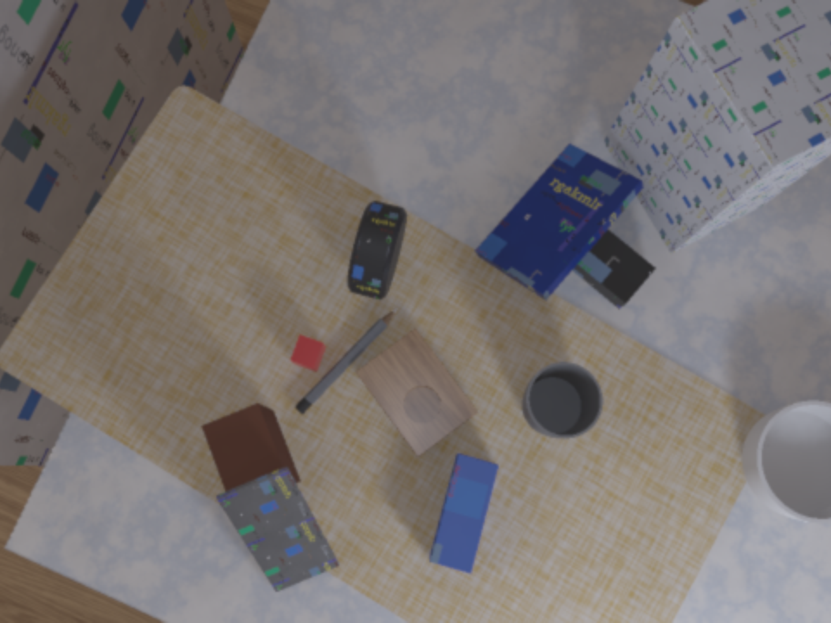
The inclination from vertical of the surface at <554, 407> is 90°.
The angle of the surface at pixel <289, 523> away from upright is 41°.
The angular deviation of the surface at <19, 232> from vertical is 0°.
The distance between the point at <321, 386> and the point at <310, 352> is 3.6 cm.
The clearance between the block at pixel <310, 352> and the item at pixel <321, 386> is 0.8 cm.
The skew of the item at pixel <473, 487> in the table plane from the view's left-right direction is 75°.
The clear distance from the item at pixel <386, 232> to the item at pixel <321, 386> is 1.8 cm.
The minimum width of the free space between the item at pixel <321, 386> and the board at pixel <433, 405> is 0.8 cm.
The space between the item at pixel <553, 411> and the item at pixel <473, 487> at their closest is 4.4 cm.
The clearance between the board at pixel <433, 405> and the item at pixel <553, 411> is 3.9 cm.
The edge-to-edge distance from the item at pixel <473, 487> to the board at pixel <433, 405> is 1.8 cm.
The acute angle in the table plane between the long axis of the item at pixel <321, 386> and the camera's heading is 41°.
